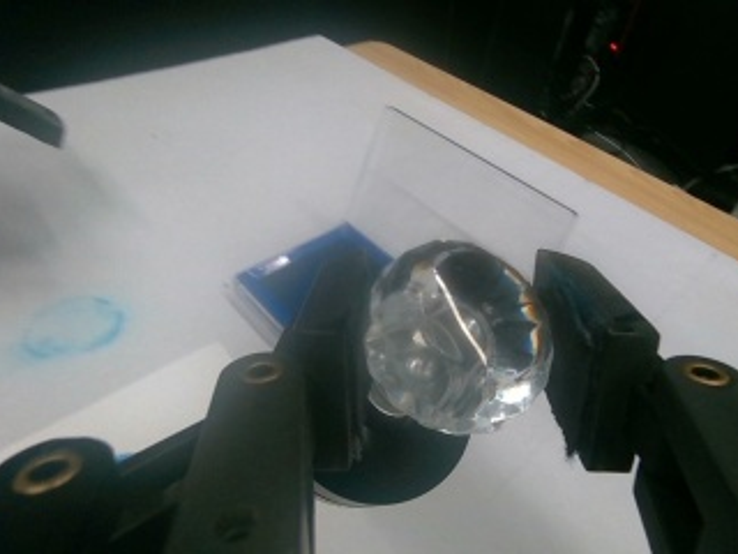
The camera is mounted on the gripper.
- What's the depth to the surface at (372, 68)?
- Around 577 mm
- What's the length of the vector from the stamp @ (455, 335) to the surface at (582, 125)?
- Around 2033 mm
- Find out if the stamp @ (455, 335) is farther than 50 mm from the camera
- Yes
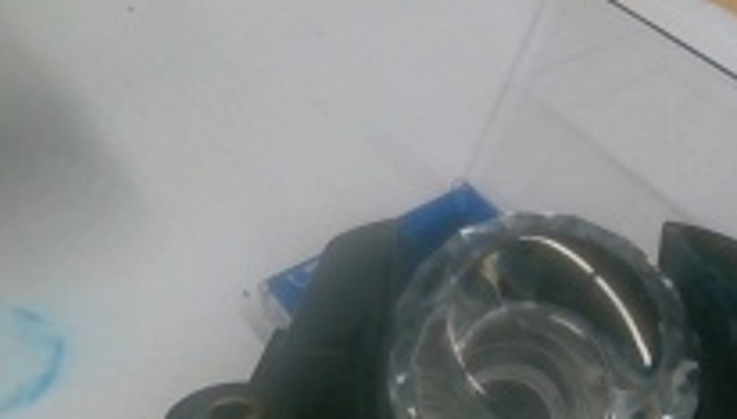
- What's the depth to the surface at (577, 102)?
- Around 255 mm
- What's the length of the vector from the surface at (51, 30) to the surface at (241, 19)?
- Around 86 mm
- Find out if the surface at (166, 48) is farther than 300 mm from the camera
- Yes
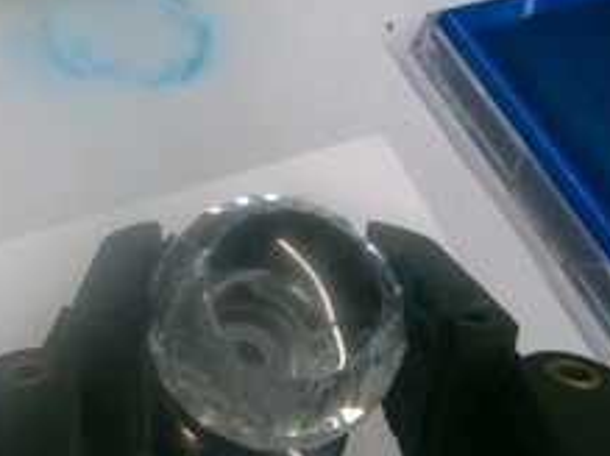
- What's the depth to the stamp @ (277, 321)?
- Around 86 mm
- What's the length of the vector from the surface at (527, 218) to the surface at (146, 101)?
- Around 111 mm
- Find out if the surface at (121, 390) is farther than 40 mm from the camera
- Yes
